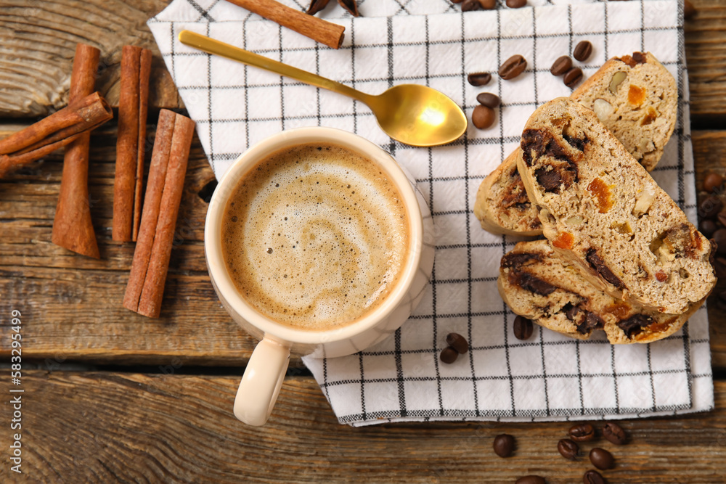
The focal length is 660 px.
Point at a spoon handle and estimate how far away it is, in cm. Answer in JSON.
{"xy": [268, 64], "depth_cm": 30.1}
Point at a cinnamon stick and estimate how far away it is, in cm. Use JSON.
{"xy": [77, 168], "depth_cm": 30.8}
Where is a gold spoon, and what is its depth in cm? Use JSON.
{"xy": [386, 107], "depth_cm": 30.2}
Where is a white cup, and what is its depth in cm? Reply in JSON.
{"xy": [308, 340], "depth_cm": 24.5}
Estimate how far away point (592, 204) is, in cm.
27.6
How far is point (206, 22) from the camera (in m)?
0.304
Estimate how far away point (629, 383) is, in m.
0.302
